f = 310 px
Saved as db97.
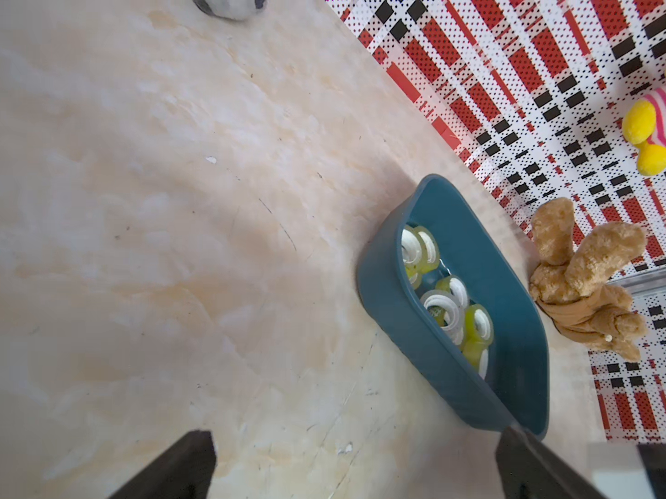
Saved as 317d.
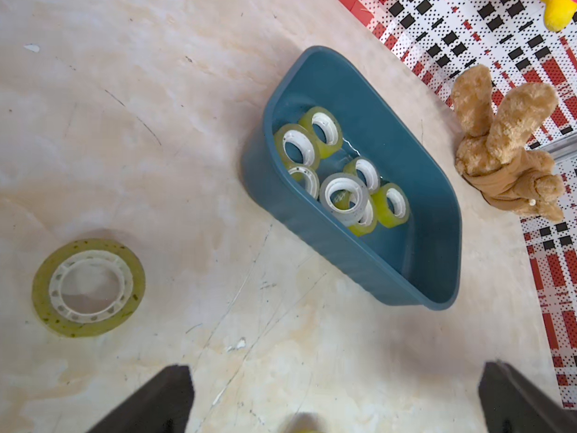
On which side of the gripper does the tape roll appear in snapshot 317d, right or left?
left
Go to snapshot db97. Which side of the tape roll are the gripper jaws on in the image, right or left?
left
